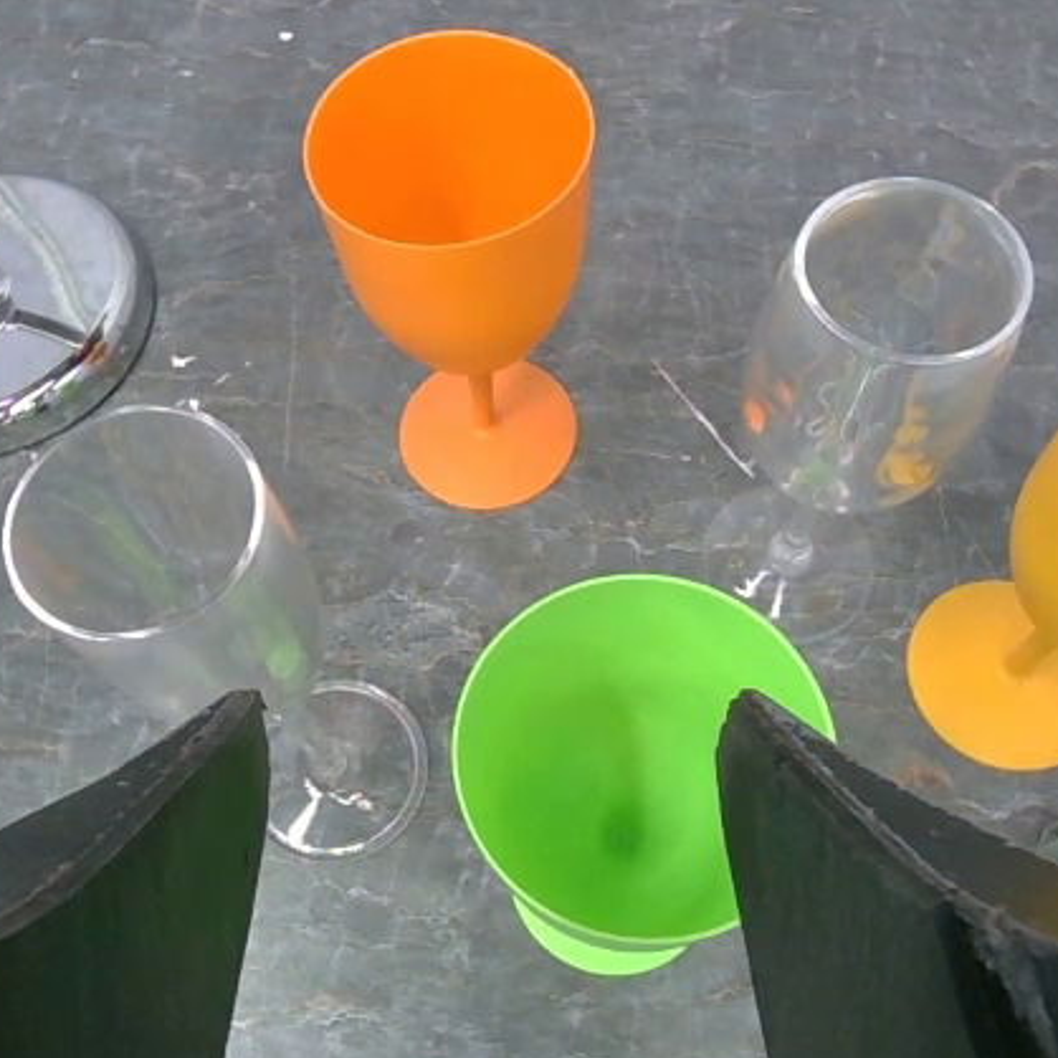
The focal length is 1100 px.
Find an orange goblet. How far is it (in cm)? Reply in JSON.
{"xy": [451, 127], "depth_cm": 34.9}
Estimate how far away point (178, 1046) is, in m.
0.11
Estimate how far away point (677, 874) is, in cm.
32.1
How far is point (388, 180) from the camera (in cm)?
35.3
